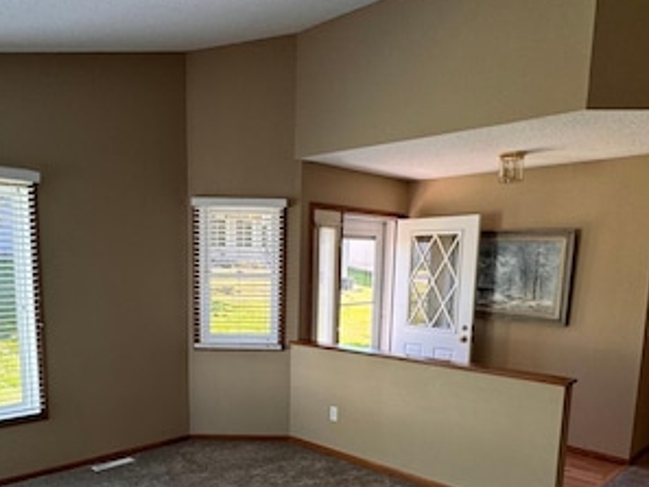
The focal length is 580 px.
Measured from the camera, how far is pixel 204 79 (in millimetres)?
4749

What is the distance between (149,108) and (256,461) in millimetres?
2797

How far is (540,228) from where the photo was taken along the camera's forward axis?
5199mm

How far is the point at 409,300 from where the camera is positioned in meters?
5.81

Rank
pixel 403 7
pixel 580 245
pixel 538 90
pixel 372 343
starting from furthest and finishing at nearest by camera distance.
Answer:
pixel 372 343 > pixel 580 245 > pixel 403 7 > pixel 538 90

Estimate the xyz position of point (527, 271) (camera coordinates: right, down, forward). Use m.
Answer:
(1.73, 0.31, 5.25)

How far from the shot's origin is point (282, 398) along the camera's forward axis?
186 inches

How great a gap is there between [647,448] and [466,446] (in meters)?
2.19

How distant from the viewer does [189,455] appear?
167 inches

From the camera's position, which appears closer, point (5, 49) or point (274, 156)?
point (5, 49)

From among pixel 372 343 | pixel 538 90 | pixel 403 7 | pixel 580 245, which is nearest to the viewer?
pixel 538 90

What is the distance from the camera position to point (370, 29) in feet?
14.2

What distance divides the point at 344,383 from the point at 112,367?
1785mm

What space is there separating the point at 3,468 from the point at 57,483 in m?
0.38

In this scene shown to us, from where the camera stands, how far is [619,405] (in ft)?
15.2

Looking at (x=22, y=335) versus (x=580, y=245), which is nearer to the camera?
(x=22, y=335)

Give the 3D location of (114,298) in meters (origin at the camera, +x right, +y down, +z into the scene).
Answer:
(-1.59, 0.43, 4.21)

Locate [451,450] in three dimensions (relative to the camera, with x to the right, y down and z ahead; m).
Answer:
(0.84, 1.41, 3.77)

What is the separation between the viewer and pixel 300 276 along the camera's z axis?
476 centimetres

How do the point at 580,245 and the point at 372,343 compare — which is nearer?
the point at 580,245

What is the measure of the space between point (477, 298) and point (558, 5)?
278 cm

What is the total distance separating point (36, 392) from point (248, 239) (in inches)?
78.2

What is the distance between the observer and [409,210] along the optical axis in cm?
602
